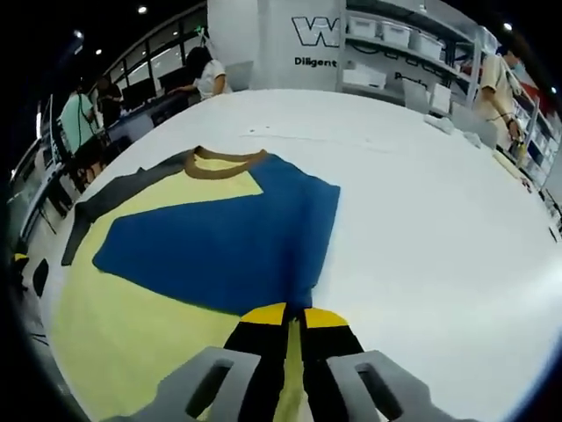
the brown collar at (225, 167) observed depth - 25 centimetres
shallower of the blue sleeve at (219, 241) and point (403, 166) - The blue sleeve at (219, 241)
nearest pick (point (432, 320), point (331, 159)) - Point (432, 320)
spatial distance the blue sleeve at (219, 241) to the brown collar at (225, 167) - 14 centimetres
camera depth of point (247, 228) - 16 centimetres
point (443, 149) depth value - 34 centimetres
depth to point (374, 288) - 14 centimetres
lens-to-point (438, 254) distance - 15 centimetres
